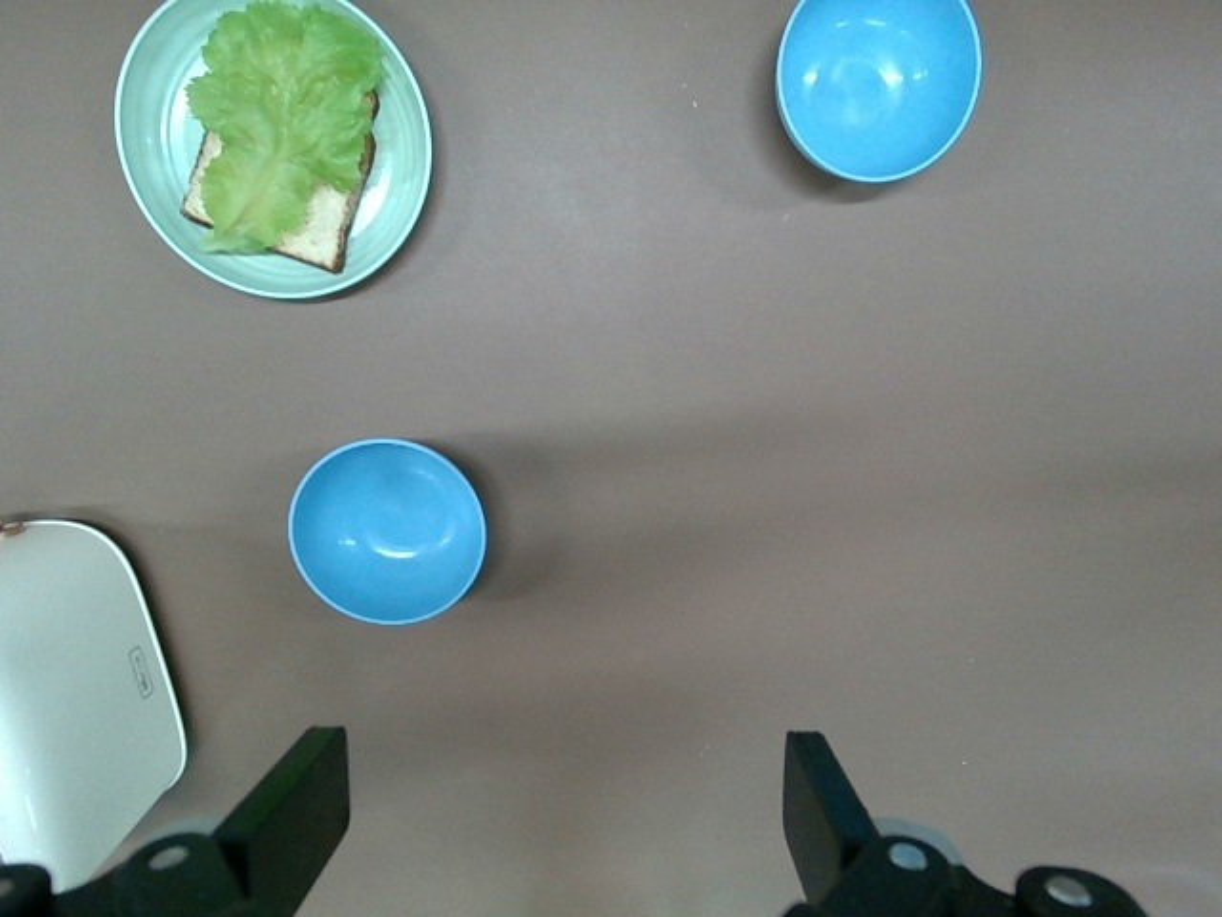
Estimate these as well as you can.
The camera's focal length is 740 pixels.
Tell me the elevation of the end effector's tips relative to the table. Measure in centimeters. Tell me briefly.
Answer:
To bring its tips level with the table, the hand must descend 39.9 centimeters.
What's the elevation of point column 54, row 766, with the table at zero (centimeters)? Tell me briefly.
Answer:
Point column 54, row 766 is 14.4 centimeters above the table.
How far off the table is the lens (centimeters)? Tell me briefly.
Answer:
The lens's height over the table is 54.6 centimeters.
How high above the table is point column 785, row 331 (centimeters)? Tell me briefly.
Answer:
Point column 785, row 331 is 0.0 centimeters above the table.
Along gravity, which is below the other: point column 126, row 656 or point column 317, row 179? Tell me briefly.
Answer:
The one that's lower is point column 317, row 179.
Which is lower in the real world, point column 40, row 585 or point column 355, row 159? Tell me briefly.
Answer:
Of point column 40, row 585 and point column 355, row 159, point column 355, row 159 is lower.
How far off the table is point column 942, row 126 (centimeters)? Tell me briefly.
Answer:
Measured up from the table, point column 942, row 126 is at 3.1 centimeters.
